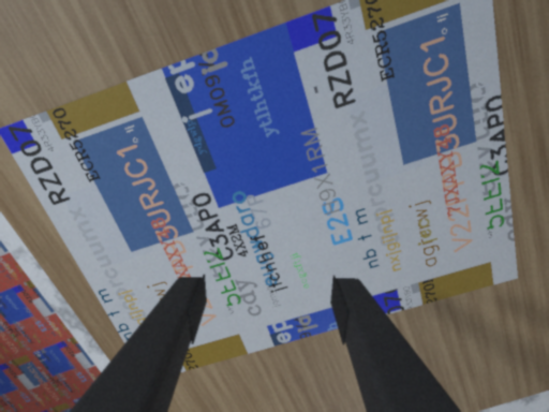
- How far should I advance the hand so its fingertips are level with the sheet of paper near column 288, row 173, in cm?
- 10.7 cm.
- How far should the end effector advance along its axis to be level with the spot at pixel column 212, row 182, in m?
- 0.106 m.
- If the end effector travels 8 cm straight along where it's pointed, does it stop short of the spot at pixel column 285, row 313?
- Yes.
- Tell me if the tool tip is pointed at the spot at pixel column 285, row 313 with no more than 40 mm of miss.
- No.
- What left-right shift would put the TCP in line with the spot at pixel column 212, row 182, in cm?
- Left 3.7 cm.
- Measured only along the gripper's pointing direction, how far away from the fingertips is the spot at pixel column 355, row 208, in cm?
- 10.6 cm.
